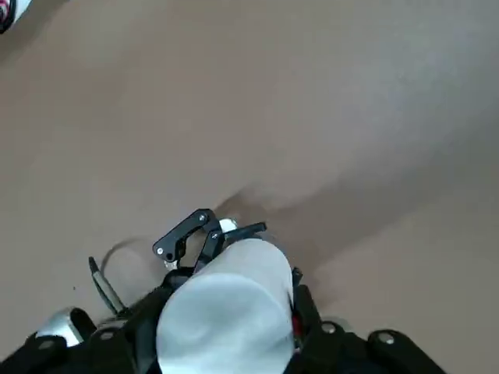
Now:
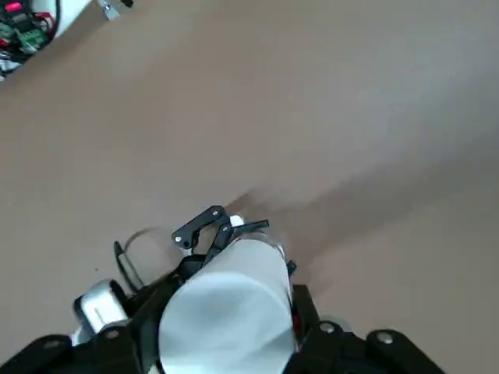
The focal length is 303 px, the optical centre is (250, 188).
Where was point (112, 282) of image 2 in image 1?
[74, 312]
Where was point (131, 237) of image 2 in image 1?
[109, 251]
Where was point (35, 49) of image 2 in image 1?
out of view
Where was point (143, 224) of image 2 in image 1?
[121, 235]
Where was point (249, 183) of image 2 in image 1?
[239, 182]
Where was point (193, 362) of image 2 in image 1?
moved
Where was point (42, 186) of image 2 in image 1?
[5, 197]
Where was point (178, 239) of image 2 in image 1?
[159, 251]
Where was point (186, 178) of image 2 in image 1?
[167, 180]
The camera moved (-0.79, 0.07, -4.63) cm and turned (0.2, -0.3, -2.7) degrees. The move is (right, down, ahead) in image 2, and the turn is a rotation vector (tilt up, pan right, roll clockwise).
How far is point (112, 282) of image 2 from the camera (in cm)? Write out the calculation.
Match in image 1: (74, 312)
Lens distortion: small
Corrected for the turn = (74, 312) rotated by (-0.2, 0.3, 2.7) degrees = (70, 304)
Shift in x = 70 - 112 = -42 px
Pixels from centre = 70 - 250 = -180 px
Depth = (focal length * move right - pixels from centre * move ahead) / shift = (303 * (-0.79) - (-180) * (-4.63)) / (-42) = (-239.37 - 833.4) / (-42) = -1072.77 / (-42) = 25.5 cm
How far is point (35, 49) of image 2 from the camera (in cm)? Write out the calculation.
Match in image 1: out of view, so can't triangulate
Depth by eye: about 40.2 cm
